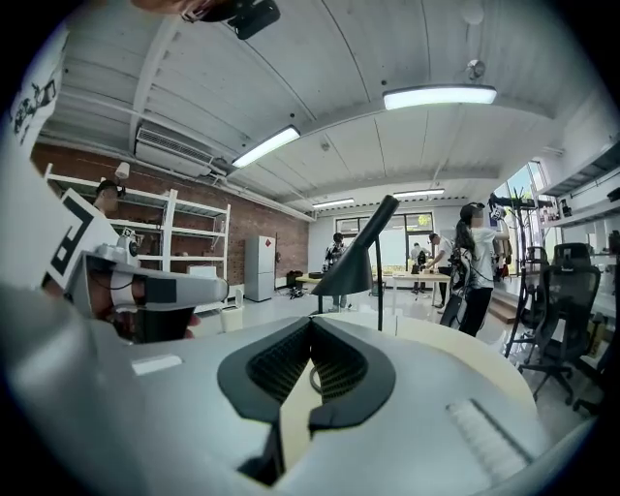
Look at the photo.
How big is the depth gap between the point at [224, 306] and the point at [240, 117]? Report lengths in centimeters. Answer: about 78 centimetres
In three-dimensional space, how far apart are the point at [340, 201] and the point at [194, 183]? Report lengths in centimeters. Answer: about 312 centimetres
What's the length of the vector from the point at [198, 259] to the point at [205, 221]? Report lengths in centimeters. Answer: about 97 centimetres
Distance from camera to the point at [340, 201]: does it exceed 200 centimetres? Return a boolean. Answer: true
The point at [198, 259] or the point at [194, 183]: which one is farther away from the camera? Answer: the point at [194, 183]
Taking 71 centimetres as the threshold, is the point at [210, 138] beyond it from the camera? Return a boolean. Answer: true
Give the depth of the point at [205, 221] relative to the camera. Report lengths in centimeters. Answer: about 237 centimetres
